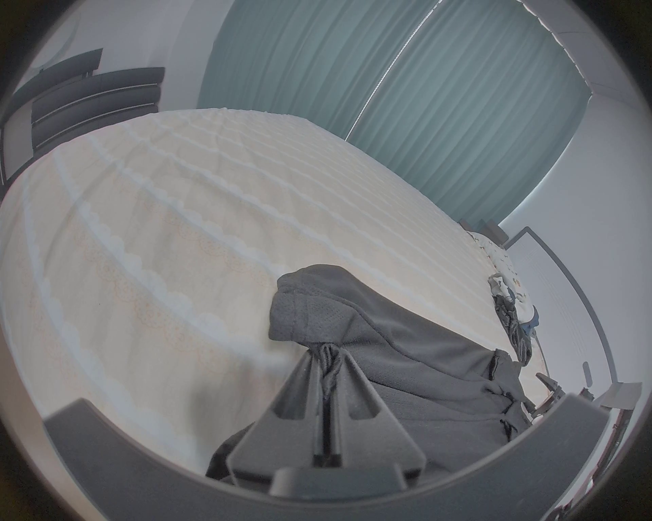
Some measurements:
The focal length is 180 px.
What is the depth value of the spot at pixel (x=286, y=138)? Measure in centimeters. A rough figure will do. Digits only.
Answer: 47
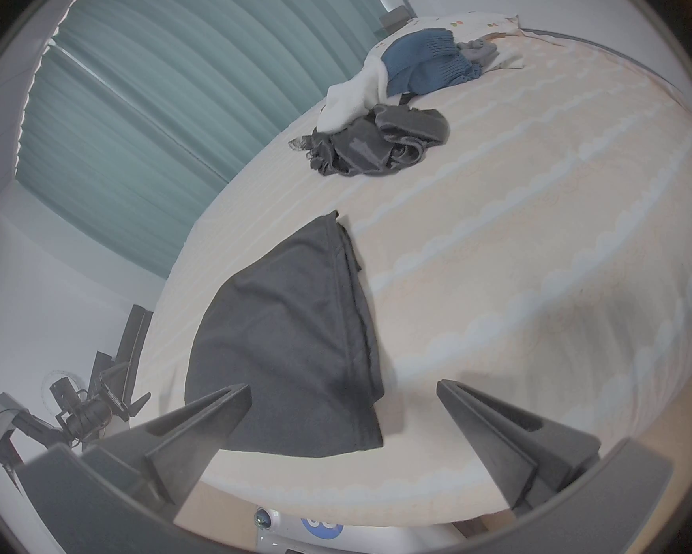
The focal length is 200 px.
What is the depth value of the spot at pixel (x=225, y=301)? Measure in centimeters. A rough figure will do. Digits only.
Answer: 29
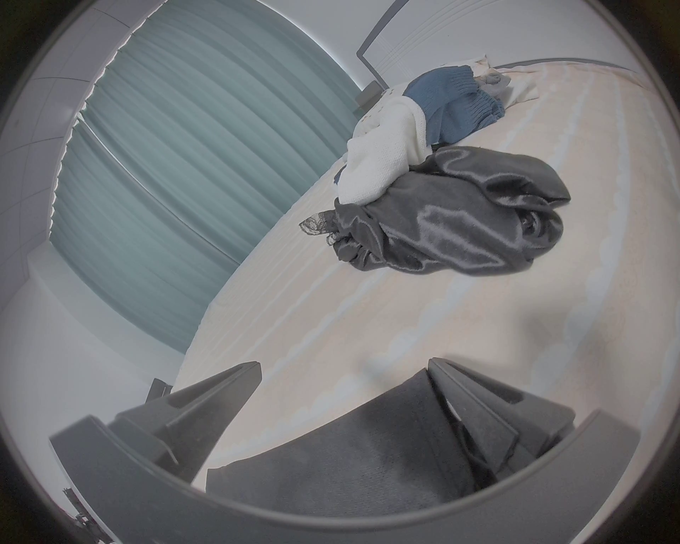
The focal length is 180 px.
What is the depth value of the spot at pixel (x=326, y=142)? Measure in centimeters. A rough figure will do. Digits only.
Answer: 121
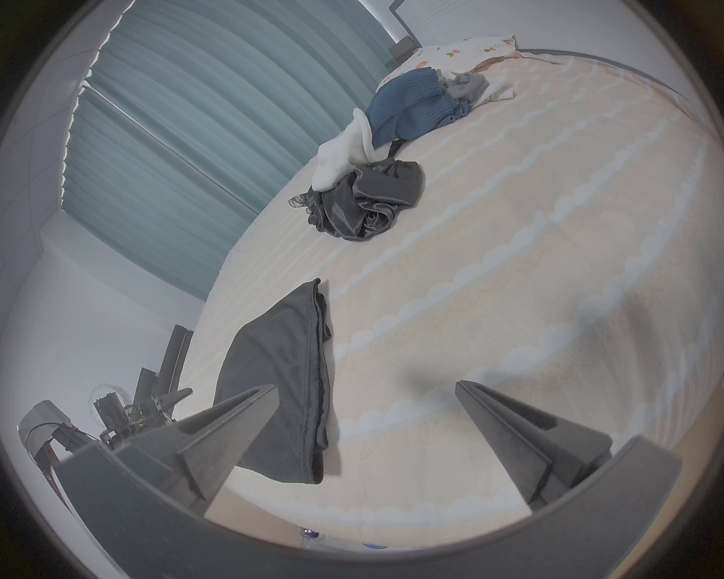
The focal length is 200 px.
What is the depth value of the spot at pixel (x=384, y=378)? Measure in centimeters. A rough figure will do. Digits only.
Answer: 15
